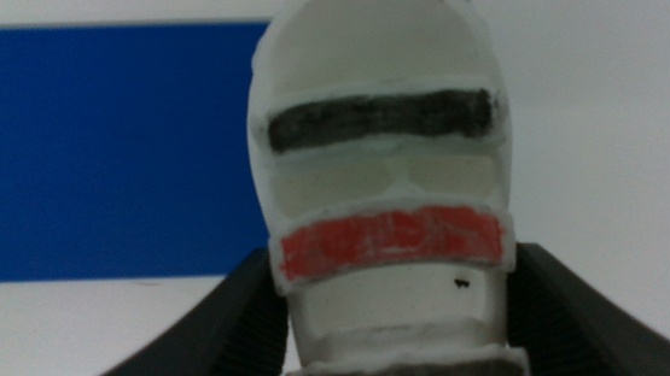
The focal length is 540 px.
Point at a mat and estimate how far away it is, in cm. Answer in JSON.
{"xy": [117, 148], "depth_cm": 19.5}
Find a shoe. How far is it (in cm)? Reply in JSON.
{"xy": [383, 171], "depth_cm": 9.7}
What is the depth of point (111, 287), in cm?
20.6
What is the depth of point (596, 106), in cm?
20.2
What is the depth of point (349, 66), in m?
0.10
